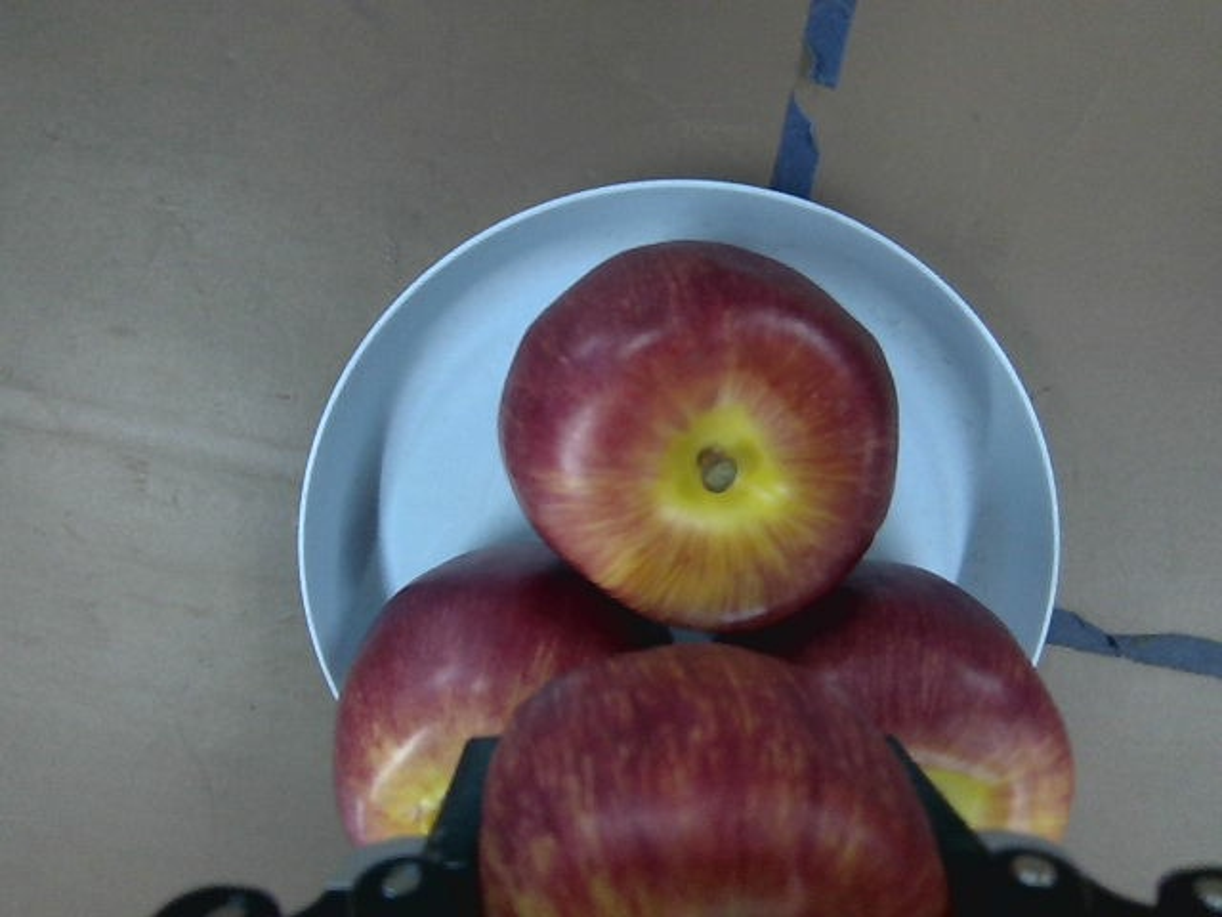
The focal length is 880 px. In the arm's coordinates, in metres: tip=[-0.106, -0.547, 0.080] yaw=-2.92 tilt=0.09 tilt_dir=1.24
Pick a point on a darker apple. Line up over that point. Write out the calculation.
Darker apple: pixel (499, 619)
Spot straight below the gripper: (674, 625)
Error right in the image ≈ -0.036 m
Error up in the image ≈ 0.022 m
Image right, in the arm's axes = (cos(yaw), sin(yaw)) = (cos(-2.92), sin(-2.92)) = (-0.976, -0.220)
Image up, in the arm's axes = (-sin(yaw), cos(yaw)) = (0.220, -0.976)
Move = error right × image right + error up × image up = -0.036 × (-0.976, -0.220) + 0.022 × (0.220, -0.976) = (0.040, -0.014) m
Goal = tip + move = (-0.106, -0.547) + (0.040, -0.014) = (-0.066, -0.561) m
Distance to move = √(0.040² + (-0.014)²) = 0.042 m
Lined up already (within 0.02 m)? 0.042 ≥ 0.02, so no
